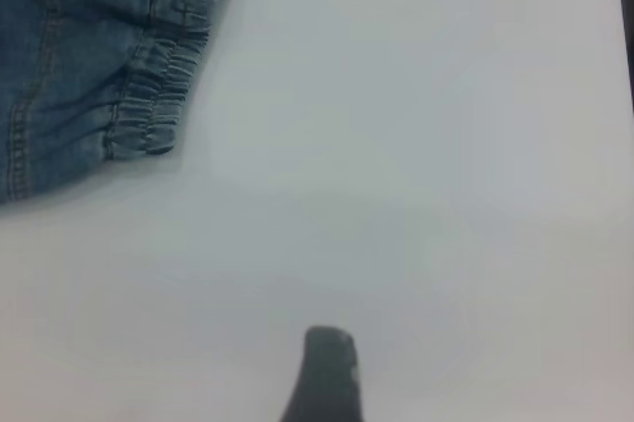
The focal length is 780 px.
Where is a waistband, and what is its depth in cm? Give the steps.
Pixel: (173, 51)
Opposite edges: (148, 28), (202, 48)
Size in the image = sqrt((202 - 148)^2 + (48 - 28)^2) = 58 px
Physical size ≈ 3.8 cm
Depth = focal length * physical size / size in the image = 780 * 3.8 / 58 = 51.1 cm
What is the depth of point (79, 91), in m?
0.487
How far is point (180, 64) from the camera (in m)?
0.512
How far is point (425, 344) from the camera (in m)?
0.438
